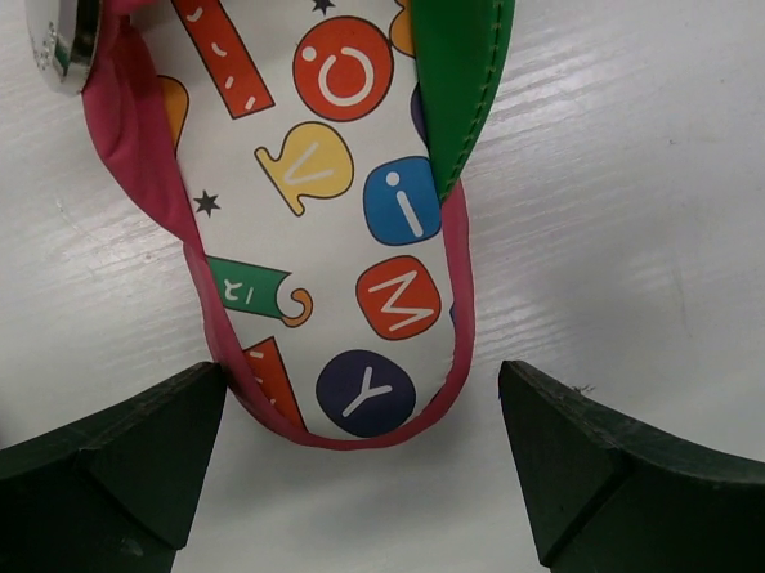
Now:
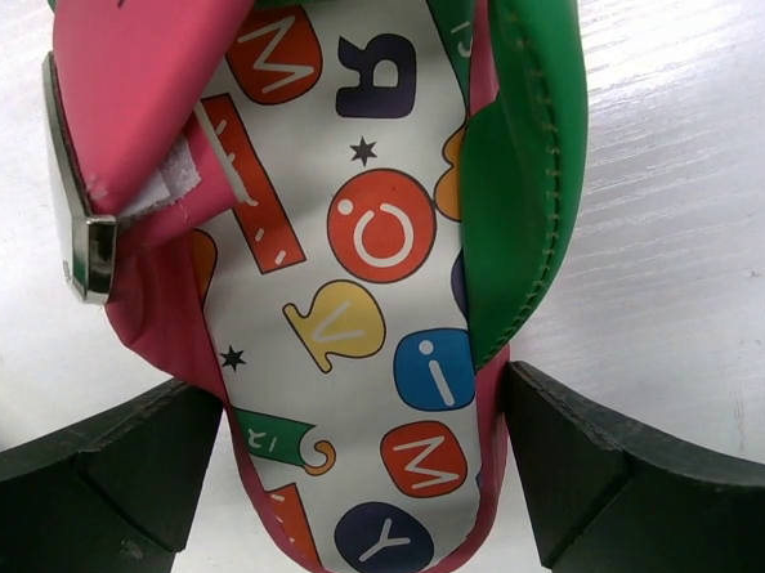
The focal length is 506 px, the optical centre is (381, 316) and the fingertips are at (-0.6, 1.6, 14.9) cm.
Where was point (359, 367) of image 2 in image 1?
[331, 207]
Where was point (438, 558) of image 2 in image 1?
[420, 406]
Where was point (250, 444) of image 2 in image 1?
[226, 297]
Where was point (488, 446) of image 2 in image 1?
[458, 274]
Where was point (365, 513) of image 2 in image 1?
[345, 363]
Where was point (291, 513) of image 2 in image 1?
[271, 370]
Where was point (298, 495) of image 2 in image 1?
[277, 350]
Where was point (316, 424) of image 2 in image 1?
[291, 271]
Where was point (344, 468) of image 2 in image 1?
[322, 316]
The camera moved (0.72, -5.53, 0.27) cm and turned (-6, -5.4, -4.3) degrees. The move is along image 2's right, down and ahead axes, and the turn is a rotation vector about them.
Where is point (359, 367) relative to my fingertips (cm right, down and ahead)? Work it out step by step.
In image 1: (331, 207)
Lens distortion: small
Corrected for the turn = (331, 207) rotated by (6, 5.4, 4.3) degrees = (389, 149)
Disparity in y = 149 - 367 = -218 px
Pixels from centre = 149 - 316 = -167 px
Depth = (focal length * move down - pixels from centre * move ahead) / disparity = (506 * (-5.53) - (-167) * 0.27) / (-218) = (-2798.18 - (-45.09)) / (-218) = -2753.09 / (-218) = 12.6 cm
Right of the camera = (x - centre x) * depth / focal length = (359 - 381) * 12.6 / 506 = -0.5 cm
Down from the camera = (y - centre y) * depth / focal length = (367 - 316) * 12.6 / 506 = 1.3 cm
Offset = (right, down, depth) - fingertips = (-0.5, 1.3, 12.6) - (-0.6, 1.6, 14.9) = (0.1, -0.3, -2.3) cm
Would the fingertips close on that exact spot? no
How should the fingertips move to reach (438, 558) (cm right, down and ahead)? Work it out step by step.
In image 1: (420, 406)
Lens distortion: small
Corrected for the turn = (420, 406) rotated by (6, 5.4, 4.3) degrees = (463, 357)
Disparity in y = 357 - 558 = -201 px
Pixels from centre = 357 - 316 = 41 px
Depth = (focal length * move down - pixels from centre * move ahead) / disparity = (506 * (-5.53) - 41 * 0.27) / (-201) = (-2798.18 - 11.07) / (-201) = -2809.25 / (-201) = 14.0 cm
Right of the camera = (x - centre x) * depth / focal length = (438 - 381) * 14.0 / 506 = 1.6 cm
Down from the camera = (y - centre y) * depth / focal length = (558 - 316) * 14.0 / 506 = 6.7 cm
Offset = (right, down, depth) - fingertips = (1.6, 6.7, 14.0) - (-0.6, 1.6, 14.9) = (2.2, 5.1, -0.9) cm
Would the fingertips close on that exact spot? no
